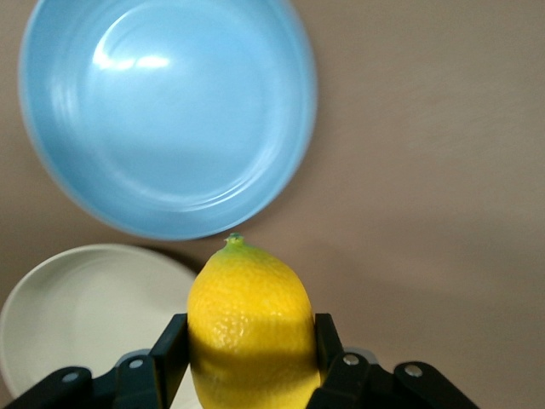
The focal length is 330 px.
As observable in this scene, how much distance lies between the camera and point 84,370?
10.8 cm

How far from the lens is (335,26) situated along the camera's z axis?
230 millimetres

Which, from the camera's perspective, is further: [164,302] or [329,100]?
[164,302]

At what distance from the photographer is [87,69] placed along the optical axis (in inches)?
9.15

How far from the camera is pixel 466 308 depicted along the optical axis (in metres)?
0.27

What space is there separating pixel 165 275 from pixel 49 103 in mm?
147

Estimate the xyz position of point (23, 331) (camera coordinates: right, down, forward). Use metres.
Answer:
(-0.207, 0.104, 0.270)

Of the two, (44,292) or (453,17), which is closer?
(453,17)

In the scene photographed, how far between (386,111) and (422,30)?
0.06 metres

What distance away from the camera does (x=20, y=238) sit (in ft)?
0.89

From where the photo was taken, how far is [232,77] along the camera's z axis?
0.752 feet

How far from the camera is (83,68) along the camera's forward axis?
0.23 metres

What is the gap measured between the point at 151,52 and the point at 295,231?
0.17m

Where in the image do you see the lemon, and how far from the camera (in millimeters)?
(249, 329), 130 millimeters

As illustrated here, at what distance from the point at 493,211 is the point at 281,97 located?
186 millimetres

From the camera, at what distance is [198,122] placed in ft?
0.78

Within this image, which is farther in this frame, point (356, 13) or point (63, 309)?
point (63, 309)

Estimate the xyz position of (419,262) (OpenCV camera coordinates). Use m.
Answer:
(0.117, 0.045, 0.265)

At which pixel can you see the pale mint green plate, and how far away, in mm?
[81,316], 278 mm
